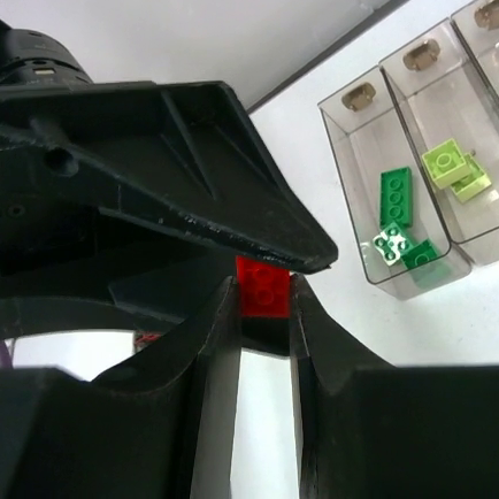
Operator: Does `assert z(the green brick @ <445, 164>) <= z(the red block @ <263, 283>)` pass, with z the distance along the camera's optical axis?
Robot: no
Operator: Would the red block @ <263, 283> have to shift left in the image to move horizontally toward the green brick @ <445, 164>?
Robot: no
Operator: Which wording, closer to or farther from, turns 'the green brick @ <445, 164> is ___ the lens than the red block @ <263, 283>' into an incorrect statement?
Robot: closer to
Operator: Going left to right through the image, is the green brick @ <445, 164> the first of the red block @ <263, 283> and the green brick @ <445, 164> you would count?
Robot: no
